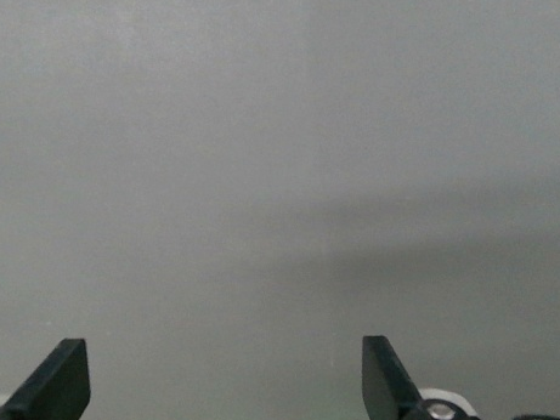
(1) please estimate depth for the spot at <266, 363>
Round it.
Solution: 0.66 m
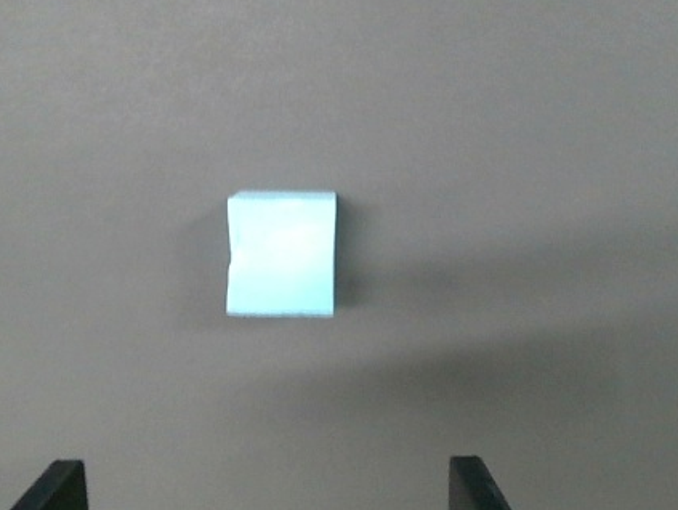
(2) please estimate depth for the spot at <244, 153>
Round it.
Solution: 0.38 m
